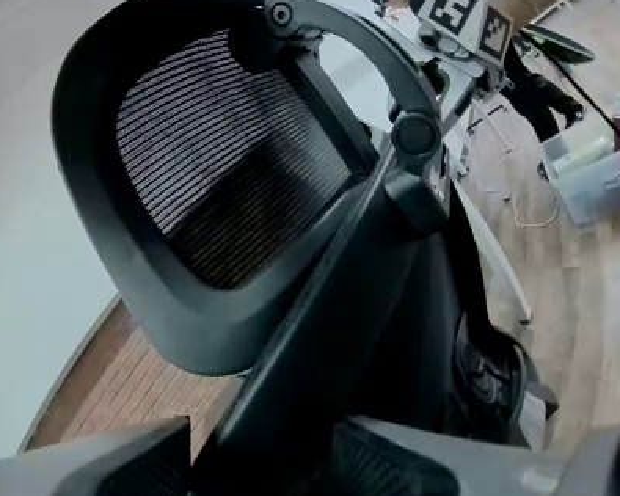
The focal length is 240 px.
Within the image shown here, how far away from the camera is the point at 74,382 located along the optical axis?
0.602 metres

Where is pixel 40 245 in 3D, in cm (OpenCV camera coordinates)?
(-115.9, -8.1, 63.3)

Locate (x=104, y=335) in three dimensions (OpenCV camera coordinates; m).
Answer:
(-0.897, 0.358, 0.739)

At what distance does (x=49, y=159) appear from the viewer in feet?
2.401

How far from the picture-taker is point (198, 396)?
0.859 m

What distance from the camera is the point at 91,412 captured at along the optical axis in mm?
599

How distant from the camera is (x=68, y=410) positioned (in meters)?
0.541

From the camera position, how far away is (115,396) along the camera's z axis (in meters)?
0.680

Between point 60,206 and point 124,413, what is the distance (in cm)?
103.3

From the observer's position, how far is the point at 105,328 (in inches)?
29.57

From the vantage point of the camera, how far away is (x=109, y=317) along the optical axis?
771 mm

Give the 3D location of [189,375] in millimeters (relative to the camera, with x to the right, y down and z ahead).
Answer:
(-535, 577, 870)

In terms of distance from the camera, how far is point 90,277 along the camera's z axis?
2.380 feet
